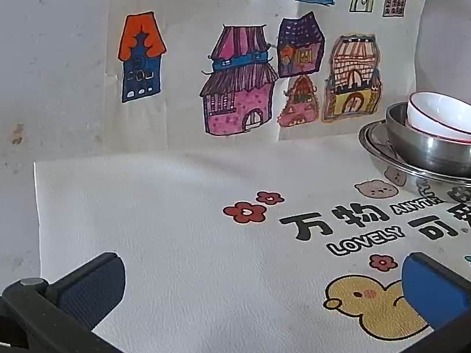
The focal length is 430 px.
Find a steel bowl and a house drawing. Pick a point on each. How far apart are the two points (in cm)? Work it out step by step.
Steel bowl: at (438, 155), depth: about 34.7 cm
House drawing: at (237, 90), depth: about 42.6 cm
Gap across the image: about 18.6 cm
Depth gap = 42.6 - 34.7 = 7.9 cm
Straight-line distance = sqrt(gap across the image^2 + depth gap^2) = sqrt(18.6^2 + 7.9^2) = 20.2 cm
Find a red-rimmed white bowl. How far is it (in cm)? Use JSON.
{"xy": [467, 129], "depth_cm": 37.2}
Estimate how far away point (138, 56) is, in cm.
37.0
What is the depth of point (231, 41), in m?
0.403
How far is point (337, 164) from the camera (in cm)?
41.5
